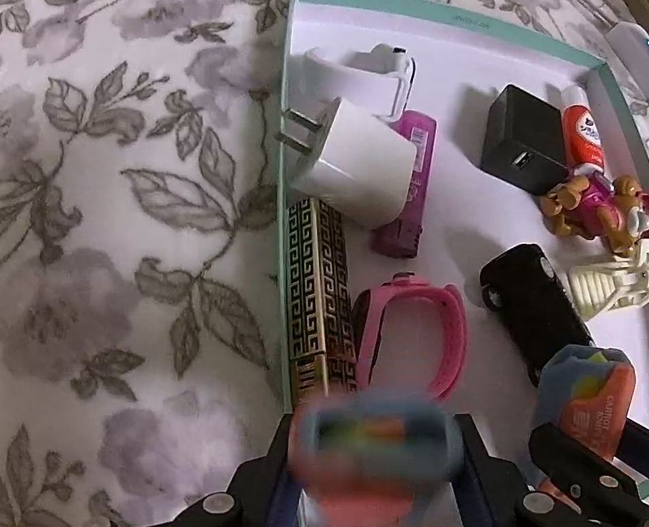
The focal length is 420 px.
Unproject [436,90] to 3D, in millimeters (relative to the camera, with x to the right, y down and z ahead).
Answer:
(63, -104, 225)

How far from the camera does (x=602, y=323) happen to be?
0.637ft

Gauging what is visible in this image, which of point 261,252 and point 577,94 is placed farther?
point 577,94

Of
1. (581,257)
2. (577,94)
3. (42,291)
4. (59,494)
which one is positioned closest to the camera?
(59,494)

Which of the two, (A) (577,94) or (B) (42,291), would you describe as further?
(A) (577,94)

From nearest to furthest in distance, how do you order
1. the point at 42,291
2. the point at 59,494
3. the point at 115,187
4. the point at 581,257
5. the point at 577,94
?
the point at 59,494, the point at 42,291, the point at 115,187, the point at 581,257, the point at 577,94

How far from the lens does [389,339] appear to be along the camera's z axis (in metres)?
0.173

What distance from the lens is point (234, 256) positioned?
179 mm

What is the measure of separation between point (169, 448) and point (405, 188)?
0.474 ft

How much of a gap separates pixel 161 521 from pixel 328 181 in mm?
153

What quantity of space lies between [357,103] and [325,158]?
0.040 meters

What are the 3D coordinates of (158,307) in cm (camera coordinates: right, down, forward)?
(-7.1, 1.7, 16.7)

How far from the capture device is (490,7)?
27.3 centimetres

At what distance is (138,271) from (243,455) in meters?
0.090

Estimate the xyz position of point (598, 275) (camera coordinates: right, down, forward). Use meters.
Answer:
(0.149, 0.003, 0.192)

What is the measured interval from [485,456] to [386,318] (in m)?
0.095

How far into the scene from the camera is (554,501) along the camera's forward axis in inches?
2.53

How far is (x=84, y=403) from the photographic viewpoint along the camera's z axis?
0.149 m

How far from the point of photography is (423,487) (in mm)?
86

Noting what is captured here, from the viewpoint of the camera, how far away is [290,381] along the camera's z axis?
138 mm

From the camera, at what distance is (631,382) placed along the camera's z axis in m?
0.125

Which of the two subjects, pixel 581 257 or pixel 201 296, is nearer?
pixel 201 296
